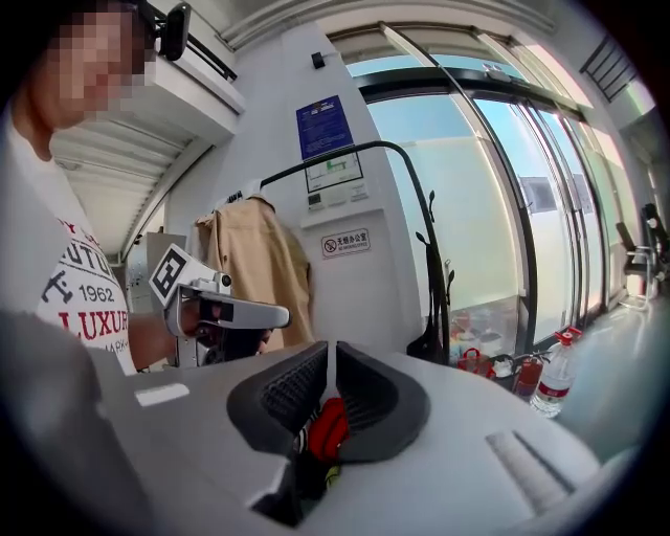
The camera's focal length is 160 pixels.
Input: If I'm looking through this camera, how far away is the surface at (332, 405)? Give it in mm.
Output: The photo places the surface at (332, 405) at a depth of 662 mm.
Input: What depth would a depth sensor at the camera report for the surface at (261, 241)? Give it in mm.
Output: The surface at (261, 241) appears at a camera distance of 616 mm.
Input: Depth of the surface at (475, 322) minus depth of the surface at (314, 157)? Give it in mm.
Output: Relative to the camera, the surface at (475, 322) is deeper than the surface at (314, 157) by 212 mm.
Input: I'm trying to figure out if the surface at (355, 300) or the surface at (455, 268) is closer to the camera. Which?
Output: Looking at the surface at (355, 300) and the surface at (455, 268), what sits nearer the lens is the surface at (355, 300).
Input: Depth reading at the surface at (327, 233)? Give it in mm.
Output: From the lens, the surface at (327, 233) is about 837 mm away.
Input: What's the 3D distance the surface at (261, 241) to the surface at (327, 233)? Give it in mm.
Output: The surface at (261, 241) and the surface at (327, 233) sit about 351 mm from each other.
